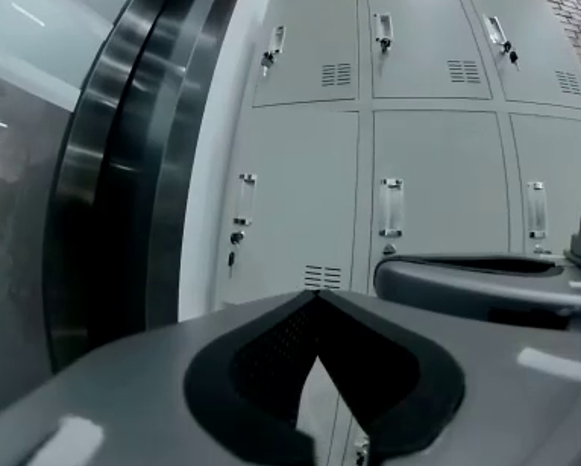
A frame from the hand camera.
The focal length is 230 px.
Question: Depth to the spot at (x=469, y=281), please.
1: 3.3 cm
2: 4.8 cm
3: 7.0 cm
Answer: 3

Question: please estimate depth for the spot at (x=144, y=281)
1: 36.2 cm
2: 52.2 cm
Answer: 1

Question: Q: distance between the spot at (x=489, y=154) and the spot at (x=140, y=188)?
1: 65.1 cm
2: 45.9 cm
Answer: 1

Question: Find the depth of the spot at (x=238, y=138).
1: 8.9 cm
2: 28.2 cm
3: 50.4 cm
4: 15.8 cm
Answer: 3

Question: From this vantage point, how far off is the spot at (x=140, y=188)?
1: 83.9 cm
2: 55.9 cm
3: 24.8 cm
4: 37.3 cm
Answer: 4

